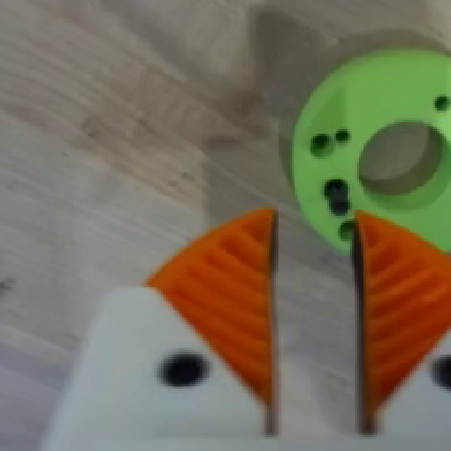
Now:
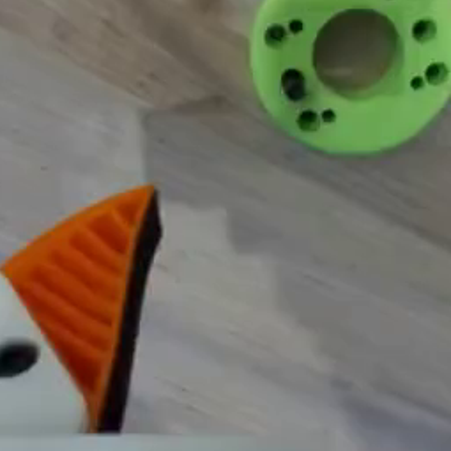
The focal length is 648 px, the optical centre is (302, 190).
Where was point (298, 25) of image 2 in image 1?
[344, 135]
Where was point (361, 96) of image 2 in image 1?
[407, 207]
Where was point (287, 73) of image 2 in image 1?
[331, 183]
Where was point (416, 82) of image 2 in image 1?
out of view
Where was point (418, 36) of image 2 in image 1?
out of view
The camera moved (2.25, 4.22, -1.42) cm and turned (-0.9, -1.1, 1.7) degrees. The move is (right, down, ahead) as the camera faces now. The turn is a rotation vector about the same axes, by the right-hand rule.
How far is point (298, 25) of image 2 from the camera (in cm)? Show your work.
In image 1: (344, 135)
Lens distortion: small
Corrected for the turn = (344, 135) rotated by (0.9, 1.1, -1.7) degrees = (355, 123)
Disparity in y = 123 - 25 = 98 px
Pixels from centre = 123 - 190 = -67 px
Depth = (focal length × move down - pixels from centre × move ahead) / disparity = (648 × 4.22 - (-67) × (-1.42)) / 98 = (2734.56 - 95.14) / 98 = 2639.42 / 98 = 26.9 cm
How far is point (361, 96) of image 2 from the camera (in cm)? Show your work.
In image 1: (407, 207)
Lens distortion: small
Corrected for the turn = (407, 207) rotated by (0.9, 1.1, -1.7) degrees = (420, 194)
Disparity in y = 194 - 96 = 98 px
Pixels from centre = 194 - 190 = 4 px
Depth = (focal length × move down - pixels from centre × move ahead) / disparity = (648 × 4.22 - 4 × (-1.42)) / 98 = (2734.56 - (-5.68)) / 98 = 2740.24 / 98 = 28.0 cm
